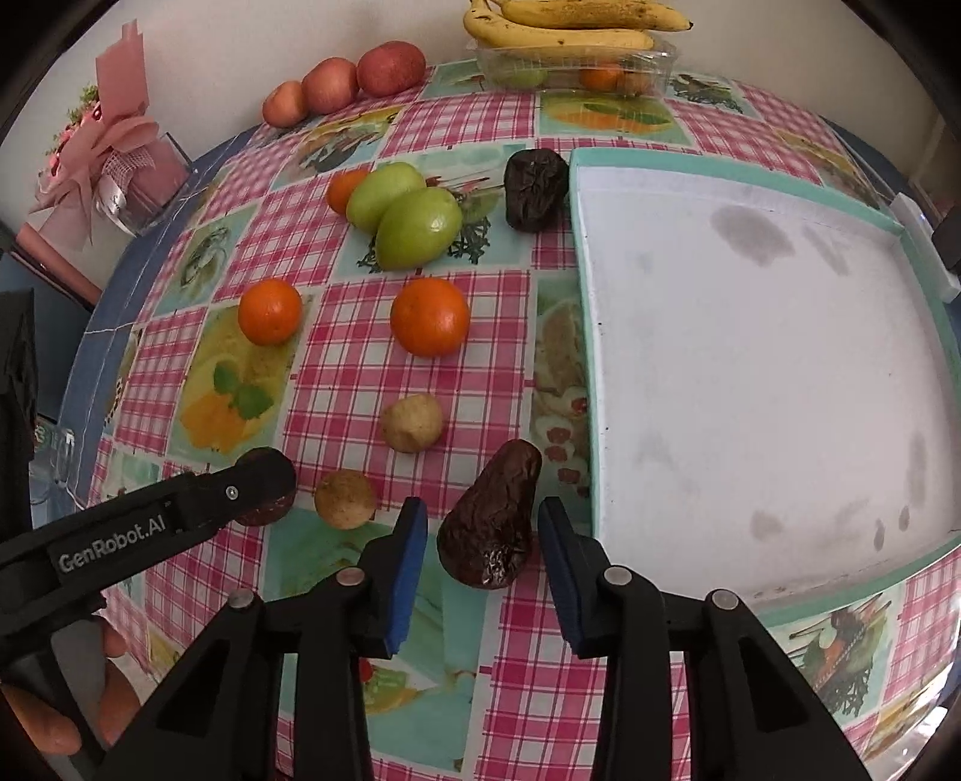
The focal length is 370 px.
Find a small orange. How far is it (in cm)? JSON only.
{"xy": [428, 313], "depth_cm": 14.7}
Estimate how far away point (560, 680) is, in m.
0.116
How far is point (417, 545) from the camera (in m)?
0.095
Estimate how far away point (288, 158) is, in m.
0.273
